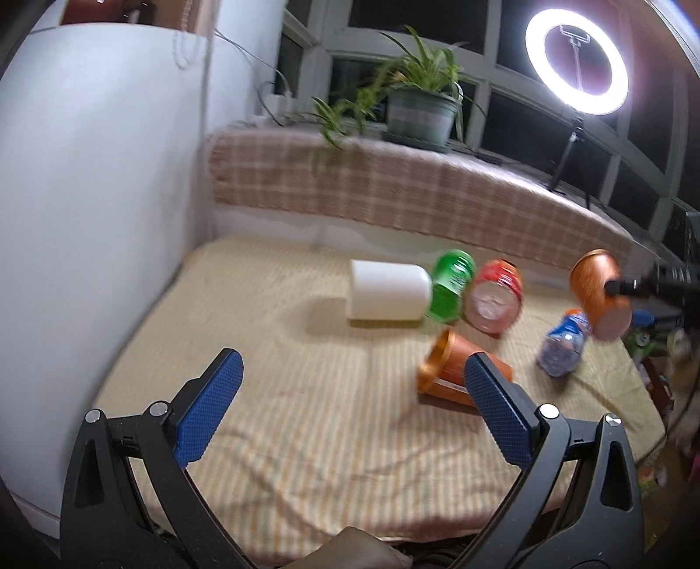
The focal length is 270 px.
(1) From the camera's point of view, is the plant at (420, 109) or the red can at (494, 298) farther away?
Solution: the plant
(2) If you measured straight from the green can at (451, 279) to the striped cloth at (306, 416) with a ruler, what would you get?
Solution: 25.1 centimeters
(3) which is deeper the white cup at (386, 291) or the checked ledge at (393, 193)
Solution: the checked ledge
